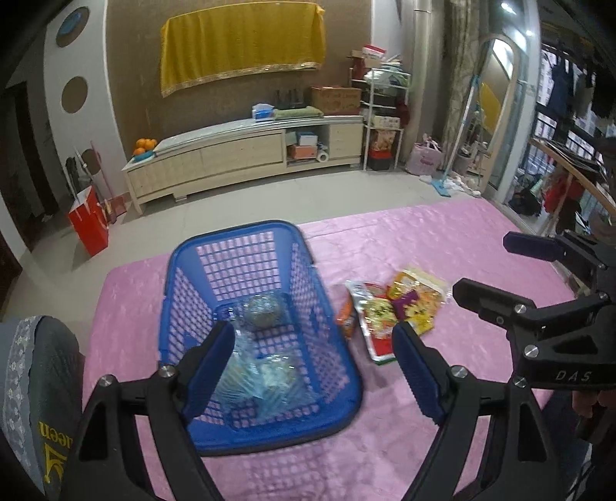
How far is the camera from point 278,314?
0.343 metres

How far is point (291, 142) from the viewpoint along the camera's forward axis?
4.844 ft

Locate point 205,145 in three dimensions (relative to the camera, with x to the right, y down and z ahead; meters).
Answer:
(-0.663, -0.702, 1.240)

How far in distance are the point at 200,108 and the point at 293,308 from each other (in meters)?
1.704

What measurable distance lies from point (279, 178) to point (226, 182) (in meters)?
0.376

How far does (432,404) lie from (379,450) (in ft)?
0.796

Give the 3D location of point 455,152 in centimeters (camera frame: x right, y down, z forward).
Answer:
(118.0, -87.8, 153.6)

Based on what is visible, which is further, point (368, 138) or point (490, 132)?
point (490, 132)

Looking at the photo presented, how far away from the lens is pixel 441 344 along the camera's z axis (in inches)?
12.38

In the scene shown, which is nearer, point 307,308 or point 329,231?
point 307,308

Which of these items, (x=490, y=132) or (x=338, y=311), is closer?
(x=338, y=311)

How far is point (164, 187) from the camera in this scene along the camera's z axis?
4.302ft

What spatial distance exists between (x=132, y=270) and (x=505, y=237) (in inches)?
24.79

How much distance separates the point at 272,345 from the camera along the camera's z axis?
32.4 cm

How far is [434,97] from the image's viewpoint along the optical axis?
4.475ft

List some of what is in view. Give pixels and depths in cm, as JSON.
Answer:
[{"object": "blue plastic lattice basket", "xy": [339, 347], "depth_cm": 19.5}]

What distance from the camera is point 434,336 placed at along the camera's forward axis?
0.326 m

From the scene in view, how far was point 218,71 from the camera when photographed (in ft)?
3.659
